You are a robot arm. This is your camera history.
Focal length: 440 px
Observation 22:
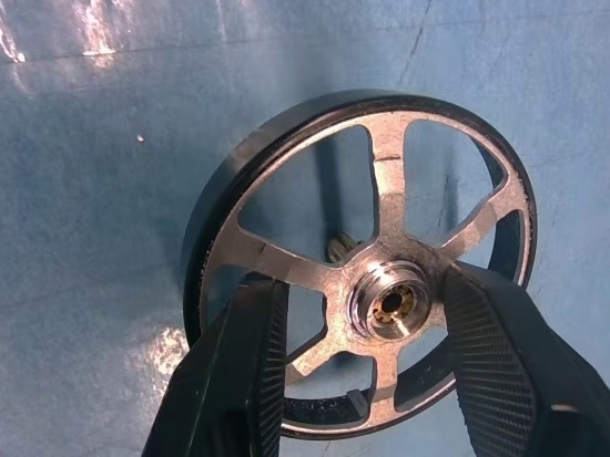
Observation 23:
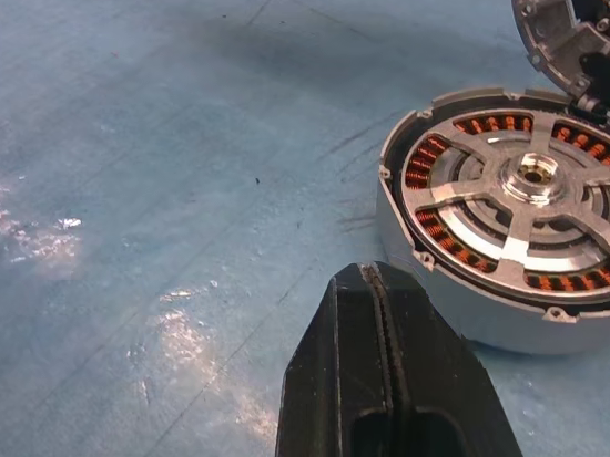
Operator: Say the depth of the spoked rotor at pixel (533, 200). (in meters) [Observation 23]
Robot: 0.133
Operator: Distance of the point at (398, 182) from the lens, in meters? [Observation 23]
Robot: 0.143
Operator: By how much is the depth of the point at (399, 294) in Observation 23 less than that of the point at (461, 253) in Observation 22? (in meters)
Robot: 0.020
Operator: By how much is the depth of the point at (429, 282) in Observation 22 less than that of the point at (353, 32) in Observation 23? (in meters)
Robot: 0.155
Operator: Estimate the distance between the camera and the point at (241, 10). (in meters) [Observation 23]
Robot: 0.271
